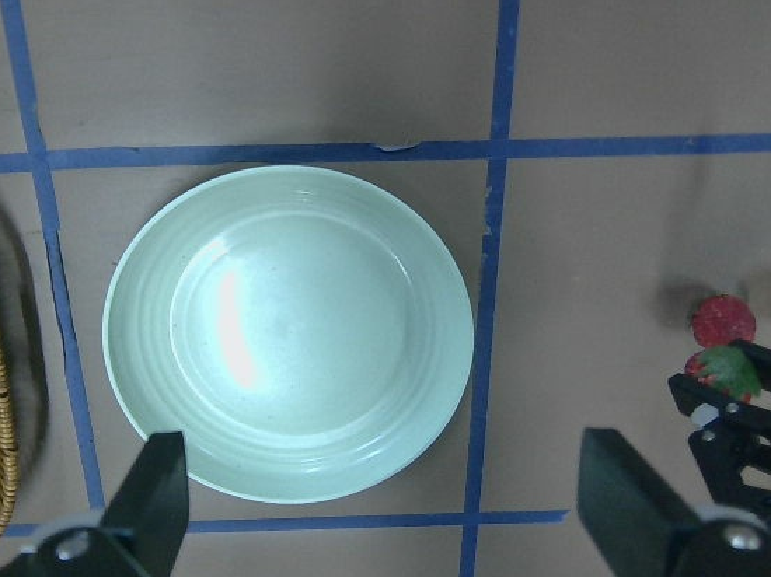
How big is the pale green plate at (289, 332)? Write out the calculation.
Physical span ~ 19.6 cm
Edge pixels: (101, 335), (474, 335)
Apparent span = 474 - 101 = 373 px
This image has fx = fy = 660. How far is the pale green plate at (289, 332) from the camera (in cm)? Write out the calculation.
Distance from the camera = focal length * physical span / apparent span = 660 * 19.6 / 373 = 34.7 cm
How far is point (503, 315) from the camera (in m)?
0.373
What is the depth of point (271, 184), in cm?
32.5
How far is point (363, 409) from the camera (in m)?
0.384
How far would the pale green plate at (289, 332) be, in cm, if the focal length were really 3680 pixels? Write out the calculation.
Distance from the camera = focal length * physical span / apparent span = 3680 * 19.6 / 373 = 193.4 cm
